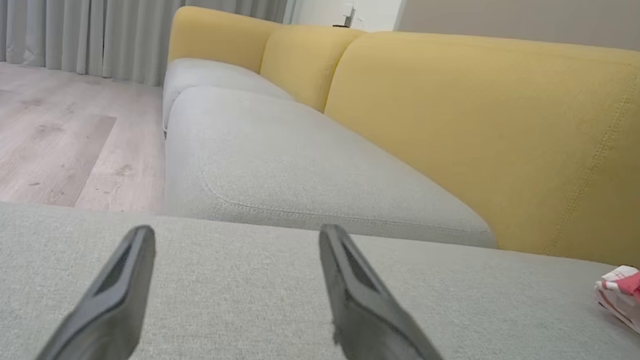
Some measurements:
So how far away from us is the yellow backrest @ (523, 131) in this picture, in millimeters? Approx. 862 millimeters.
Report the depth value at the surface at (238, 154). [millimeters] Approx. 762 millimeters.
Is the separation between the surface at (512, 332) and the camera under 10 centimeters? No.
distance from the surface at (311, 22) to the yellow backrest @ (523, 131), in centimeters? Approx. 240.6 centimeters.
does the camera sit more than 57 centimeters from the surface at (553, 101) Yes.
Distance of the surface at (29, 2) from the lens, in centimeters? Approx. 289.7 centimeters.
